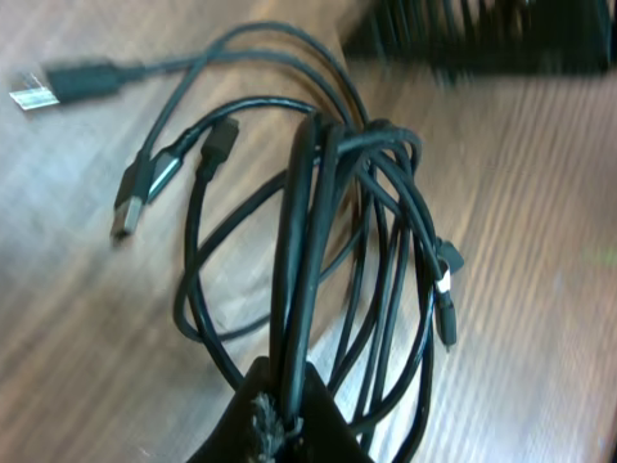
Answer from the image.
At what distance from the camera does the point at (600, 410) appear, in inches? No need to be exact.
12 in
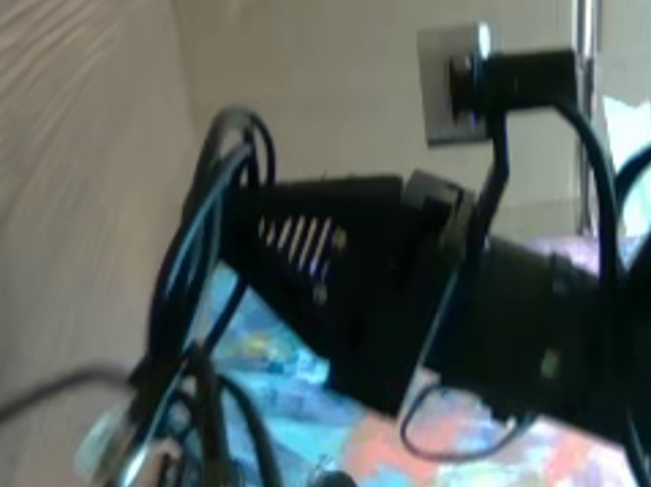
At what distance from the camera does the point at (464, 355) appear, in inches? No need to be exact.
12 in
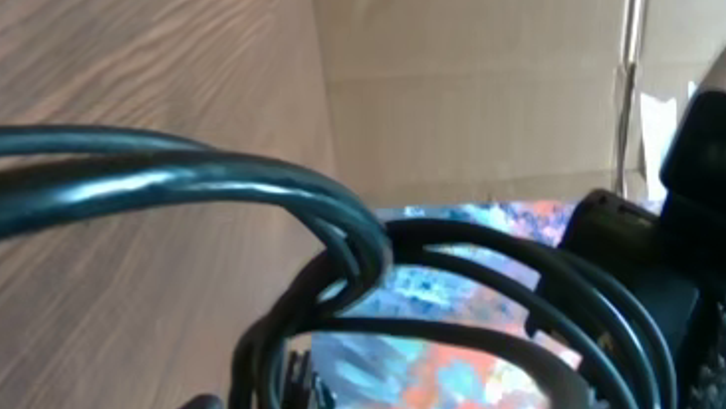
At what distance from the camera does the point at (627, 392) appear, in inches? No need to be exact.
6 in
